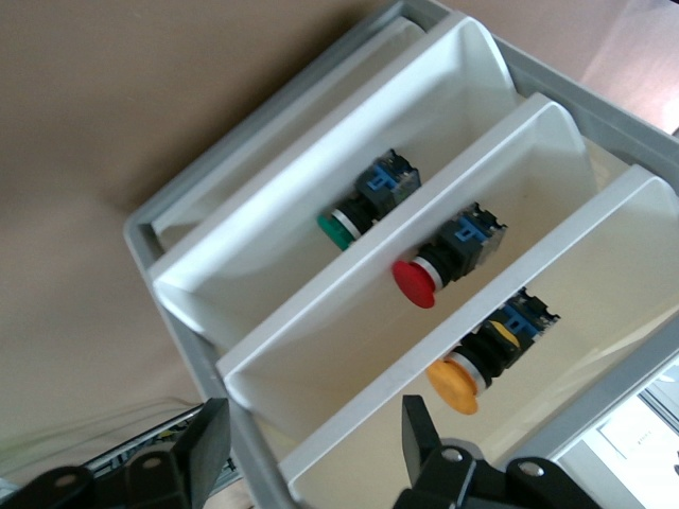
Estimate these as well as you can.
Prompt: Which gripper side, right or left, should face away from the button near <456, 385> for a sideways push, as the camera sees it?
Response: Left.

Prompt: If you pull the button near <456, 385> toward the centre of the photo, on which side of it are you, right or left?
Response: Left.

